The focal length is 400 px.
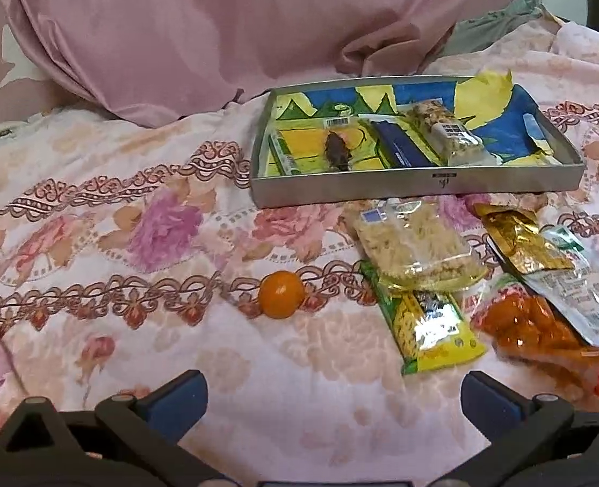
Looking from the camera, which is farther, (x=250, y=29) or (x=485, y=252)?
(x=250, y=29)

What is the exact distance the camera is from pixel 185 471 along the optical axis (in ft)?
0.204

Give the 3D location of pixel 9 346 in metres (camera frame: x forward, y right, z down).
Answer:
(0.272, -0.257, 0.082)

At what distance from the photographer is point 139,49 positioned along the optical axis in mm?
624

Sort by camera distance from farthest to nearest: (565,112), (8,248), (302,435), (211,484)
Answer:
(565,112), (8,248), (302,435), (211,484)

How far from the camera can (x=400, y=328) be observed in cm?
25.7

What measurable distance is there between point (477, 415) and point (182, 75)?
74.1cm

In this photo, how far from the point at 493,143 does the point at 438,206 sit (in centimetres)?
16.1

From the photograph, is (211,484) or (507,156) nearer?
(211,484)

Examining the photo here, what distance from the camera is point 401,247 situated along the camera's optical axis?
29.6cm

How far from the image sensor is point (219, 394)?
0.229m

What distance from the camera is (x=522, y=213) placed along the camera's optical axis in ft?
1.126

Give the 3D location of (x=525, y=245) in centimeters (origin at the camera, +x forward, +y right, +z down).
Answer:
(30.8, 19.6, -0.1)

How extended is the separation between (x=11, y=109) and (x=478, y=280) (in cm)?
94.0

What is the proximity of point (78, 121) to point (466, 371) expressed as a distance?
670 millimetres

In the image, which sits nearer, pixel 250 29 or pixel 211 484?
pixel 211 484

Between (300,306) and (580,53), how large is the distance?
2.110 feet

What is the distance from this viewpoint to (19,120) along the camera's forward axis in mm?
694

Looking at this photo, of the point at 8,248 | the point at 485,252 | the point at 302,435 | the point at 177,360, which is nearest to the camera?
the point at 302,435

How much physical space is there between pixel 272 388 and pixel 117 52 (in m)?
0.647

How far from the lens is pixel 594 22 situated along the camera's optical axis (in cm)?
78.2

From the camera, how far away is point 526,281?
277 millimetres

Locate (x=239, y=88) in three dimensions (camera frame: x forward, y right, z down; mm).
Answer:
(732, -121, -303)
